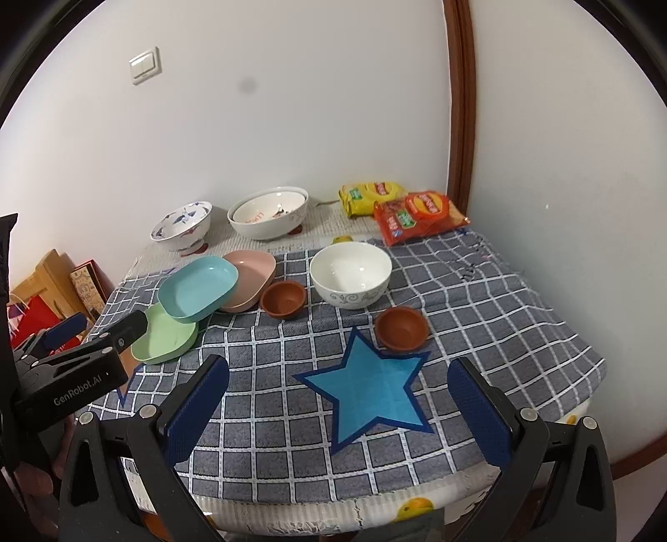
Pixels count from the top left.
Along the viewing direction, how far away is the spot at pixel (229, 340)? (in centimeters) About 34.8 centimeters
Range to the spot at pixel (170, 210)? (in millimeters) About 611 millimeters
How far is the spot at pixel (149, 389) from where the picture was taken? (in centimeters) About 29.4 centimeters
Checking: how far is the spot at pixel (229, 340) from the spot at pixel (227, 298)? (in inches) About 2.5 inches
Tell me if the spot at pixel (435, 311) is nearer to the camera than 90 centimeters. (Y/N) Y
